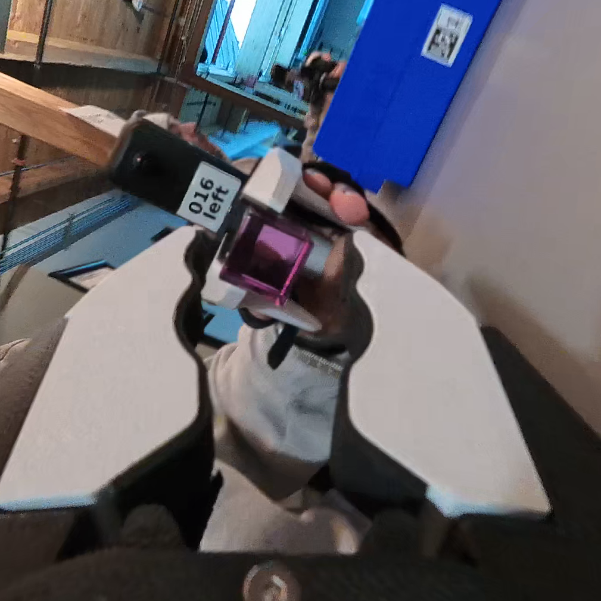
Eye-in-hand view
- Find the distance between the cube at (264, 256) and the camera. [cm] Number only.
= 15.9
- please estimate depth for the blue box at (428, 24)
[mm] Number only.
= 408
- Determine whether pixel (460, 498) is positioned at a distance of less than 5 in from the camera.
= yes
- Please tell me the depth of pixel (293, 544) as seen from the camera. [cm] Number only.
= 35.2
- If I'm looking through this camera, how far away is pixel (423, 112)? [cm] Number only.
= 44.0
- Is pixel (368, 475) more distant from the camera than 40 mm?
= yes
